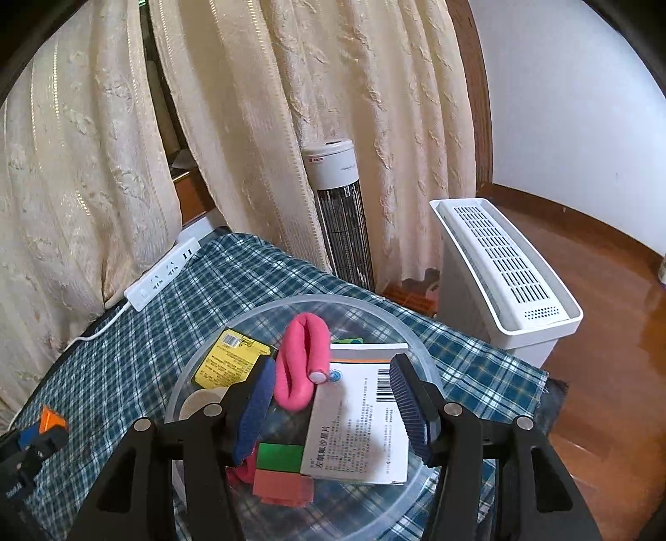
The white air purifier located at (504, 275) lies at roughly 16.9in from the camera.
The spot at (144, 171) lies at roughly 11.9in from the camera.
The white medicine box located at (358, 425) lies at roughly 5.7in from the camera.
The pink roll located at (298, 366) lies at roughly 6.8in from the camera.
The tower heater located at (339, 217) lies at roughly 23.5in from the camera.
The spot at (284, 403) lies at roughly 6.4in from the camera.
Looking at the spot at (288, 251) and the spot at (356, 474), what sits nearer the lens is the spot at (356, 474).
